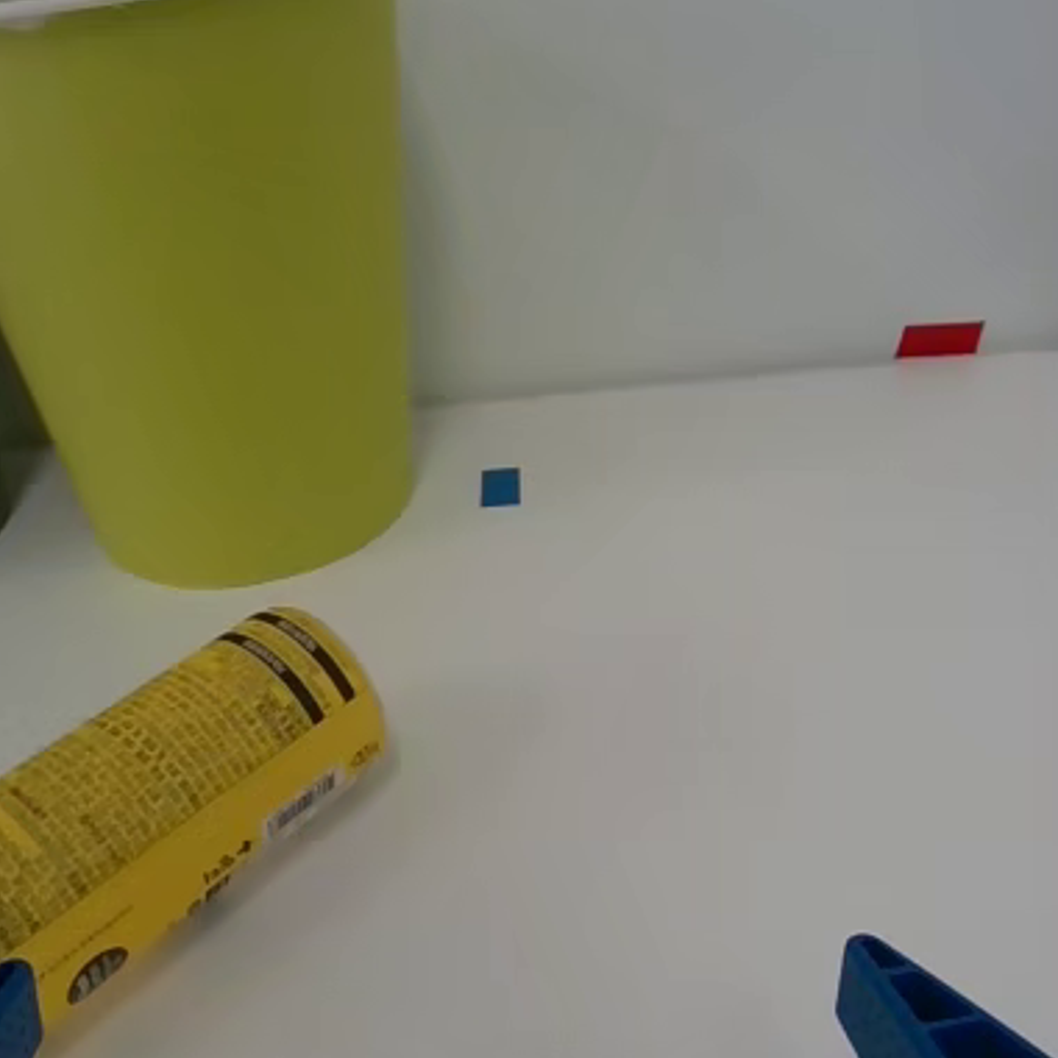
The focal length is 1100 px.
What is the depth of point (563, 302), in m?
0.59
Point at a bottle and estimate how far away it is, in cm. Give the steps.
Location: (112, 845)
Edges: (3, 776), (124, 964)
Span in the image = √((124 − 3)² + (964 − 776)²) = 224 px
True span ≈ 6.1 cm
Distance = focal length × true span / span in the image = 1100 × 6.1 / 224 = 30.0 cm
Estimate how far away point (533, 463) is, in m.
0.56
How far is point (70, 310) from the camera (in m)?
0.41
